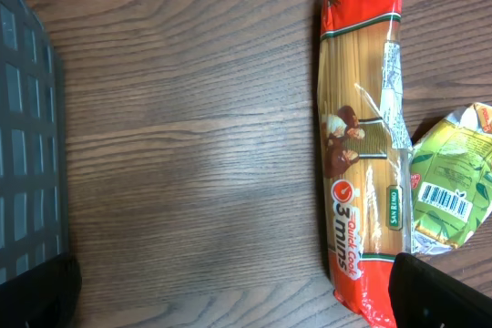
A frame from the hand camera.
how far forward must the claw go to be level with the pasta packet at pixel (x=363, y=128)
143 millimetres

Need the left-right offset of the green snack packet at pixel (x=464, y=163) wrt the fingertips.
right 188 millimetres

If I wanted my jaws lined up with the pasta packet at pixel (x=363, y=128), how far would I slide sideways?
right 102 millimetres

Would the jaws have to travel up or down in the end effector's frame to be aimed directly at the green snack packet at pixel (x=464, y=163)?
down

